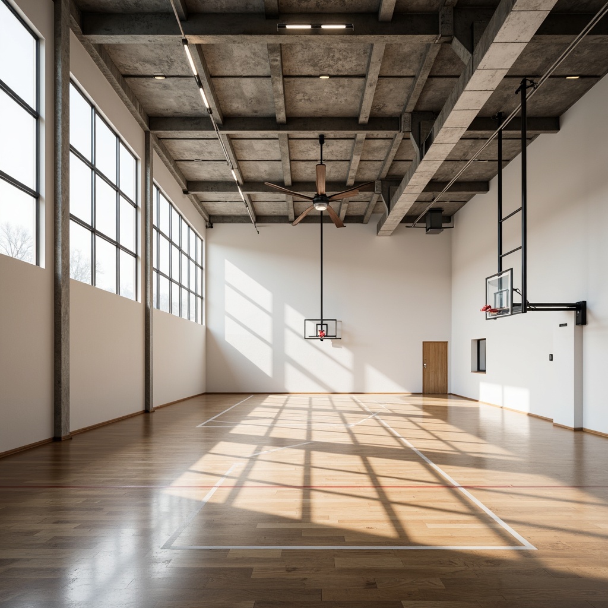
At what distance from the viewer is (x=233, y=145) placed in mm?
13055

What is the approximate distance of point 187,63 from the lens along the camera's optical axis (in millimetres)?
9344

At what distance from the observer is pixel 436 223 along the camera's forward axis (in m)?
17.5

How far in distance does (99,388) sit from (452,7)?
8.30 meters

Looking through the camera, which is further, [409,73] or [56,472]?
[409,73]

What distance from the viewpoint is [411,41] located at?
8.02 m

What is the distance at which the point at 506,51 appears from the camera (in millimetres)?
7098

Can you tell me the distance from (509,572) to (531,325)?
9.83 metres

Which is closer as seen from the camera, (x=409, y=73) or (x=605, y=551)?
(x=605, y=551)

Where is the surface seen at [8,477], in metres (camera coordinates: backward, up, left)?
(-5.49, -1.79, 3.04)

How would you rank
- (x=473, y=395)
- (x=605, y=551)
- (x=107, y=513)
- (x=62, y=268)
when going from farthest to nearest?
(x=473, y=395)
(x=62, y=268)
(x=107, y=513)
(x=605, y=551)

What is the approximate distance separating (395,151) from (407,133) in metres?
1.01

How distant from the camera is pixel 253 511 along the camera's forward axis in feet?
14.6

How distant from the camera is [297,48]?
29.0 feet

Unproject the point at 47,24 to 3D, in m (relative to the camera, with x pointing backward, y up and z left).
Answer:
(-7.52, 3.95, 3.63)

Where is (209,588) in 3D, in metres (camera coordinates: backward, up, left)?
(-2.96, -1.58, 0.53)

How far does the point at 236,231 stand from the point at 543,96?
38.2ft

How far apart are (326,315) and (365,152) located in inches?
275

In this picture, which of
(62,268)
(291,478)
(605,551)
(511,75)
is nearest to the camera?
(605,551)

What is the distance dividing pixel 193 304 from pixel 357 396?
6143 millimetres

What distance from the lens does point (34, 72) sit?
24.1 ft

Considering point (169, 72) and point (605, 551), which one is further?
point (169, 72)

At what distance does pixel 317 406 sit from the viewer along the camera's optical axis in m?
13.8
